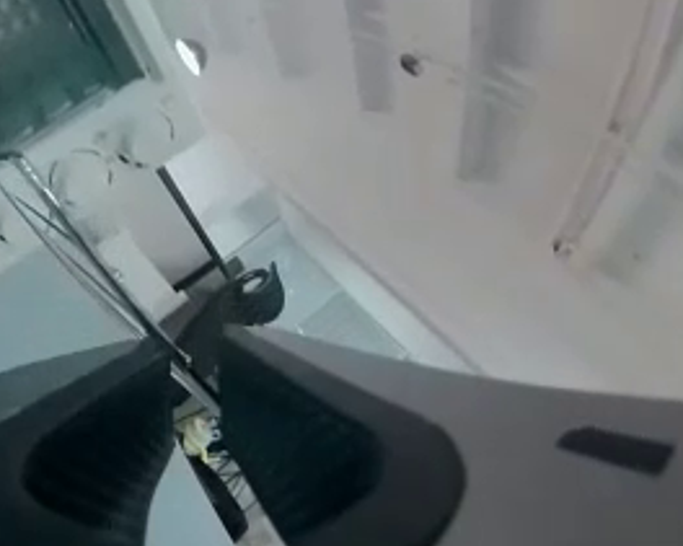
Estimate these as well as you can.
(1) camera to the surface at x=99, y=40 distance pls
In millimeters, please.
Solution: 244
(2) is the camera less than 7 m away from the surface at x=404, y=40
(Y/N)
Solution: Y
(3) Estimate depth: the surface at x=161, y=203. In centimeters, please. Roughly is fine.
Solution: 97
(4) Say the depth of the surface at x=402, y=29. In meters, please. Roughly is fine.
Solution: 3.19
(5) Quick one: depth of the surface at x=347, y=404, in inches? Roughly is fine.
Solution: 3
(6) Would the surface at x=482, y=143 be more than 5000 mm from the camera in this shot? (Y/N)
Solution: N
